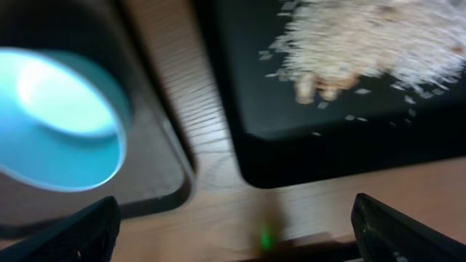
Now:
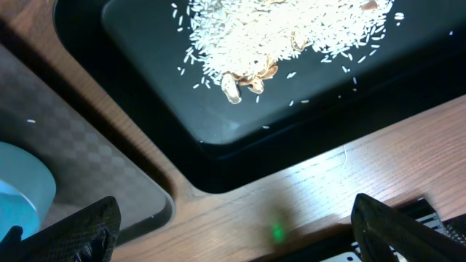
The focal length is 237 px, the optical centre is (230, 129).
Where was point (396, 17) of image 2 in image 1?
out of view
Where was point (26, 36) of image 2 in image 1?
out of view
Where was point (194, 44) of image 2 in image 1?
[287, 33]
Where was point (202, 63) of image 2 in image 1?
[286, 55]
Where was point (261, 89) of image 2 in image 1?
[332, 96]
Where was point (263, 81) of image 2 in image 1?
[338, 89]
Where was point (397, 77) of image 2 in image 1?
[449, 120]
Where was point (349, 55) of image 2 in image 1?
[421, 89]
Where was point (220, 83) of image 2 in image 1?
[295, 79]
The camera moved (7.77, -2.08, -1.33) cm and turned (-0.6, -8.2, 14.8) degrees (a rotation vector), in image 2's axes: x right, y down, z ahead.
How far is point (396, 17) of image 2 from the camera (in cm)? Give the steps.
Match in image 1: out of view, so can't triangulate
Estimated depth ≈ 17.1 cm
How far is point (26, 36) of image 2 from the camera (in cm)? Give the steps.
Match in image 1: out of view, so can't triangulate
Estimated depth ≈ 18.3 cm
